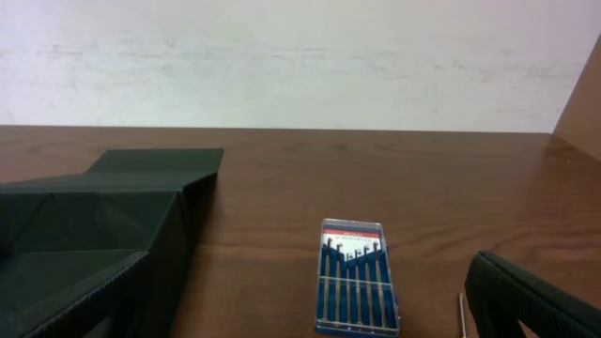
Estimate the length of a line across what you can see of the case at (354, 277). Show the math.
True span ~ 6.9 cm
Endpoints: (318, 276), (390, 279)
Apparent span = sqrt((390 - 318)**2 + (279 - 276)**2) = 72 px
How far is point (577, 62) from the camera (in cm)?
54.5
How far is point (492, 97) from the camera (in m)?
0.57
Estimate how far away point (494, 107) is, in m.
0.59
